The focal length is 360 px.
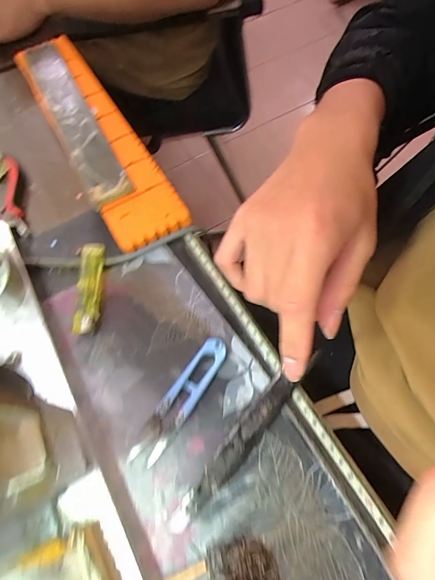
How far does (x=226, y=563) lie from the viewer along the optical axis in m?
0.23

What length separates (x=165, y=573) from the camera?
224mm

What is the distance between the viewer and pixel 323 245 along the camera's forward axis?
0.619ft

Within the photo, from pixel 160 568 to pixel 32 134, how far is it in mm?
423

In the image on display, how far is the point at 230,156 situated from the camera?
127.3 centimetres

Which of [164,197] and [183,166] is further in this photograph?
[183,166]

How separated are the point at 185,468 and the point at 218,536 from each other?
0.05 m

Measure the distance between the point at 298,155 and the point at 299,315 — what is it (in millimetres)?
106

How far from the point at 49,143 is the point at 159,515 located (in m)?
0.37

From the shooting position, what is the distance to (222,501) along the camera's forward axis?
24.2 cm

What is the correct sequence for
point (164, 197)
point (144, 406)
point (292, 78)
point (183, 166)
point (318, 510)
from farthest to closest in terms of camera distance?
point (292, 78)
point (183, 166)
point (164, 197)
point (144, 406)
point (318, 510)

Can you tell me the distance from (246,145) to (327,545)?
4.152 feet

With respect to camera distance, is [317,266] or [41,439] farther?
[317,266]

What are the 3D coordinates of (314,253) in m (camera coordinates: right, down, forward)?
(0.051, -0.019, 0.188)

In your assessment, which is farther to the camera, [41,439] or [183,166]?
[183,166]

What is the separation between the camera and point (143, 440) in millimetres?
260

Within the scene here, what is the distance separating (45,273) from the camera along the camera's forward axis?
1.057 feet

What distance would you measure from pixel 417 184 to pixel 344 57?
0.13m

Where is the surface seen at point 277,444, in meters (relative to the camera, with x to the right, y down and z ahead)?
(0.043, 0.110, 0.256)

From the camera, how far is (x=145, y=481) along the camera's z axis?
0.25 meters

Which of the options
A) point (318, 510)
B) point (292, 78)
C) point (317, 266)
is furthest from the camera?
point (292, 78)

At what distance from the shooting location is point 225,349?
27.9cm

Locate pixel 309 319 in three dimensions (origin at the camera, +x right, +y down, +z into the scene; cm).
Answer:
(4.8, 1.6, 18.7)
